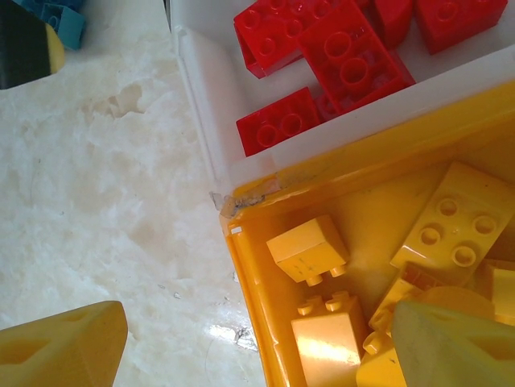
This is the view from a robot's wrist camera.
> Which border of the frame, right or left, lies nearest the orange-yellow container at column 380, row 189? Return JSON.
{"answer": "right"}
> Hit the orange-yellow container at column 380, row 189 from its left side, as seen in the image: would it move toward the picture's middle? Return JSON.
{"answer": "no"}
